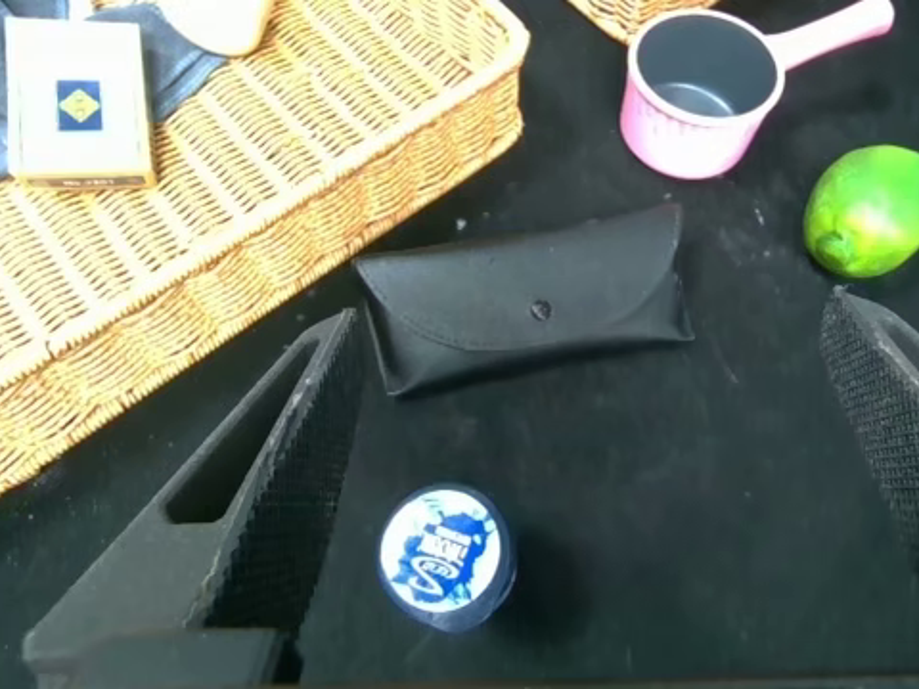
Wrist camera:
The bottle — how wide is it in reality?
4.5 centimetres
